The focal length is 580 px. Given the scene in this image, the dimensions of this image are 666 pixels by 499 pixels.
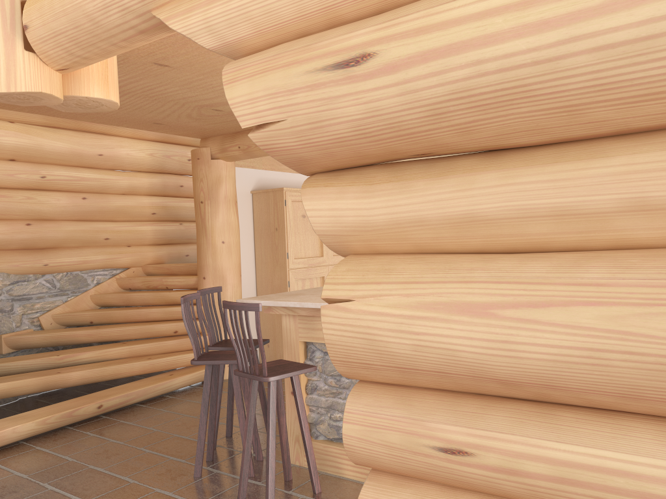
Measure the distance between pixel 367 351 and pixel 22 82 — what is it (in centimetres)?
262

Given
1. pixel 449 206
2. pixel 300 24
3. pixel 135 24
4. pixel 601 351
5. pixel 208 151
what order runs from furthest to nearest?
pixel 208 151 > pixel 135 24 > pixel 300 24 > pixel 449 206 > pixel 601 351

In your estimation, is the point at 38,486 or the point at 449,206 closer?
the point at 449,206

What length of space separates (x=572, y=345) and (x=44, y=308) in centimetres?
679

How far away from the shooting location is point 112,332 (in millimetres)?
6805

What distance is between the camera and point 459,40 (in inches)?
64.2

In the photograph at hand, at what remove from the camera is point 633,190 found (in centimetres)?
152

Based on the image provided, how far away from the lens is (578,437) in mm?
1568

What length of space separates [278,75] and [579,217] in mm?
1110

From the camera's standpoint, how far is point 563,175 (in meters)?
1.63

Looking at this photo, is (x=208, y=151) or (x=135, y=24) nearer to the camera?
(x=135, y=24)

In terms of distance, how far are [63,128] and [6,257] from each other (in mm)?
1754

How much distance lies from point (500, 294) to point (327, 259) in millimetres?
6707

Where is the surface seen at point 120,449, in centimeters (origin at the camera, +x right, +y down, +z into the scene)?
(-178, 168, 484)

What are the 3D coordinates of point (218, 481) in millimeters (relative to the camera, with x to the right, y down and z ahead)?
(-817, 1655, 4104)

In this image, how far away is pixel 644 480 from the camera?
1449 mm

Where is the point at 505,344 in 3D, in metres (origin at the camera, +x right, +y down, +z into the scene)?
(0.48, 0.27, 1.61)

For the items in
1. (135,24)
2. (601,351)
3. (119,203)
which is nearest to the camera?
(601,351)

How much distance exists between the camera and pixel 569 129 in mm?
1634

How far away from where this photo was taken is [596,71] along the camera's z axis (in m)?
1.45

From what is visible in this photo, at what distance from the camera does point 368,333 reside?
1881 mm

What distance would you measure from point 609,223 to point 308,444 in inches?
110
